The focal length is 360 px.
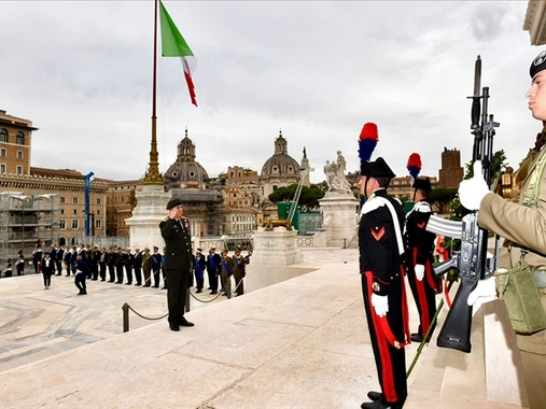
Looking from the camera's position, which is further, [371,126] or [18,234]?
[18,234]

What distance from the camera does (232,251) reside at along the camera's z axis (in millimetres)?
25425

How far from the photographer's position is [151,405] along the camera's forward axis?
3.07 metres

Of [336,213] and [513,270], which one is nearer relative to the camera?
[513,270]

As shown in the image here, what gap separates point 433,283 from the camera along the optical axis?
4626mm

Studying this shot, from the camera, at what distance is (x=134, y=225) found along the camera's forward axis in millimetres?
17325

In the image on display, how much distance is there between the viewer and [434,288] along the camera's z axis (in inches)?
184

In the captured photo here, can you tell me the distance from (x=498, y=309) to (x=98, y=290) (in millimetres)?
14641

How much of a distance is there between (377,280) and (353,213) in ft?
62.3

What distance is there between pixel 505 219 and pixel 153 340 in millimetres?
4535

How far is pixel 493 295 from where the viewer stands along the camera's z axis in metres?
1.79

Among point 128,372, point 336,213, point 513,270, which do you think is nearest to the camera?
point 513,270

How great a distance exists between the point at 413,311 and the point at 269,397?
3.82 m

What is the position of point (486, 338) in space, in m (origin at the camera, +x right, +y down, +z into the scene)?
(1.62, 1.02, 2.63)

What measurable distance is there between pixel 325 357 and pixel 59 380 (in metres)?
2.73

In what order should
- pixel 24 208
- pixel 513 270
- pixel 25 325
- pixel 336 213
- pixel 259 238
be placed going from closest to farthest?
1. pixel 513 270
2. pixel 25 325
3. pixel 259 238
4. pixel 336 213
5. pixel 24 208

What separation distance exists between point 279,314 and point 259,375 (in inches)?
90.9

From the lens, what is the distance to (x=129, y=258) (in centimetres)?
1615

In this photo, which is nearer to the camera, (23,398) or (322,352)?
(23,398)

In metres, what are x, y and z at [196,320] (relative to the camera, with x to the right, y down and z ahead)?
(-1.21, 1.85, 5.72)

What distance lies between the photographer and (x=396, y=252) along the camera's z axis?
304 cm

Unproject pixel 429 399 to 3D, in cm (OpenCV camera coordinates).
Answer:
(123, 153, 273)

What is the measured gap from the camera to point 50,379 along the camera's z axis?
360cm
